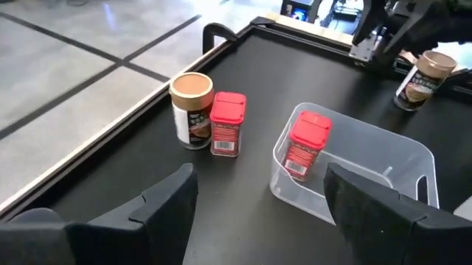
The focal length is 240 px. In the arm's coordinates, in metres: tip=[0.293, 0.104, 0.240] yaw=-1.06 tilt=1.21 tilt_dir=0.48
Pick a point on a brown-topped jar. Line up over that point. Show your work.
Brown-topped jar: pixel (190, 87)
Spot straight below the gripper: below the image
Gap right in the image ≈ -0.075 m
Gap up in the image ≈ 0.255 m
Image right, in the arm's axes = (cos(yaw), sin(yaw)) = (cos(-1.06), sin(-1.06)) = (0.489, -0.872)
Image up, in the arm's axes = (-sin(yaw), cos(yaw)) = (0.872, 0.489)
Move = gap right × image right + gap up × image up = -0.075 × (0.489, -0.872) + 0.255 × (0.872, 0.489) = (0.186, 0.190) m
New position = tip + move = (0.293, 0.104) + (0.186, 0.190) = (0.479, 0.294) m
Distance to move = √(0.186² + 0.190²) = 0.266 m
Already lined up (within 0.02 m)? 0.266 ≥ 0.02, so no
